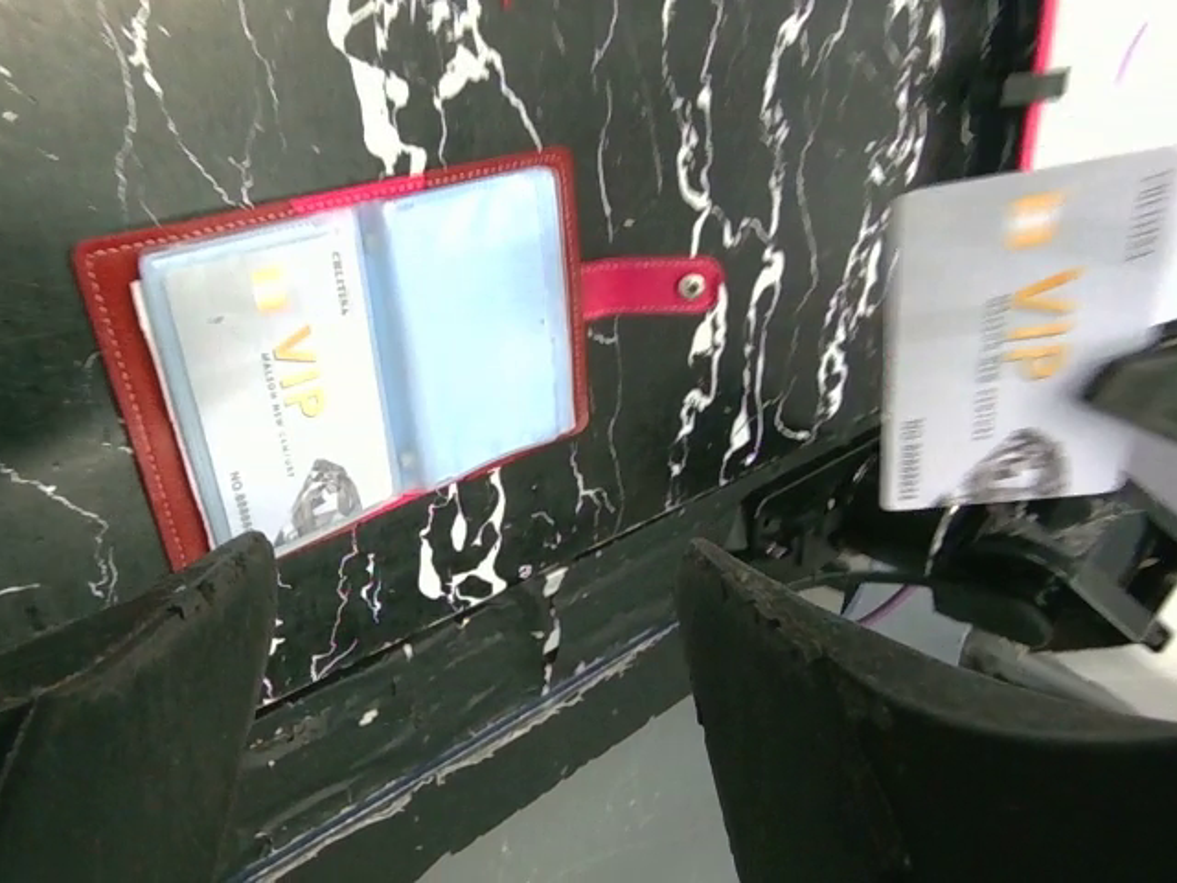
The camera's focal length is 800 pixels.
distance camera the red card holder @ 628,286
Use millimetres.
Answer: 297 millimetres
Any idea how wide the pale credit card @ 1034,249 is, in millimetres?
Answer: 56 millimetres
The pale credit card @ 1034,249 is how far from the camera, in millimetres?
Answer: 168 millimetres
